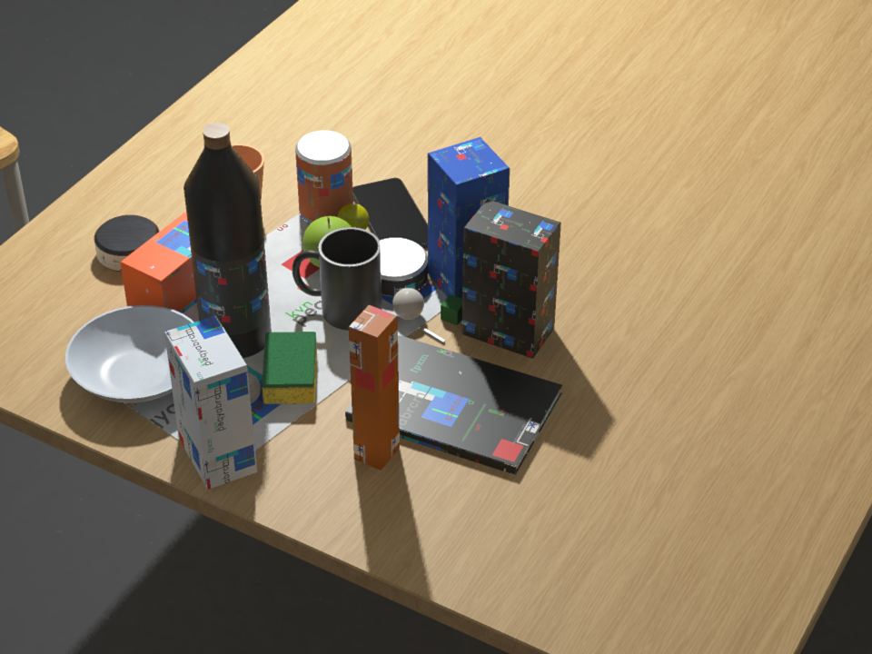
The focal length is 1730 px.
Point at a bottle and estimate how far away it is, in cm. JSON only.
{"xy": [228, 242], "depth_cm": 200.6}
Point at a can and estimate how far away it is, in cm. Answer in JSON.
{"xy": [323, 174], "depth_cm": 226.3}
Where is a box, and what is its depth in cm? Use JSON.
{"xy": [510, 278], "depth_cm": 206.5}
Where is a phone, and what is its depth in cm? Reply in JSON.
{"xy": [391, 211], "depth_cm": 234.0}
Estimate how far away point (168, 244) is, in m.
2.17
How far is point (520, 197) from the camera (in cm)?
237.7
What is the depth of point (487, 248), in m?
2.05
